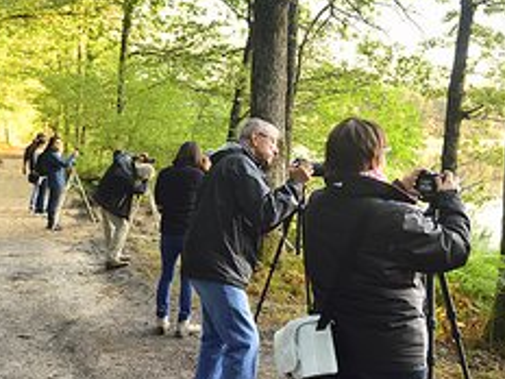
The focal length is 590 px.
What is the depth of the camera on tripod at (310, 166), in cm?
338.7
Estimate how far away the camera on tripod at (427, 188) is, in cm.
263.7
